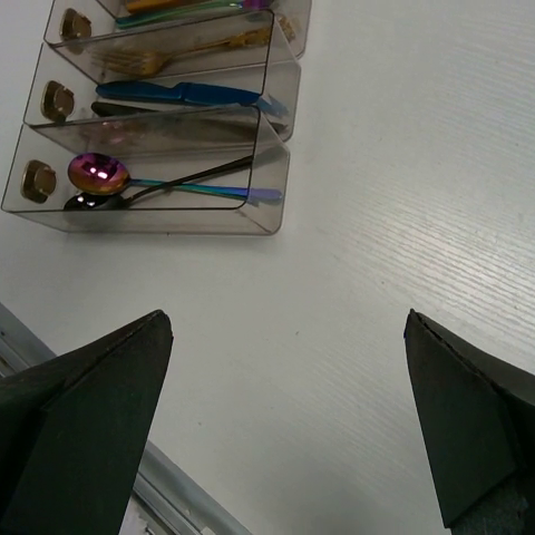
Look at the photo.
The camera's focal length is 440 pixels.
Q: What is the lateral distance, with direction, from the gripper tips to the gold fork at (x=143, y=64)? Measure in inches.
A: left: 6.0 inches
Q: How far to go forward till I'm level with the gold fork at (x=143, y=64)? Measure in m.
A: 0.335 meters
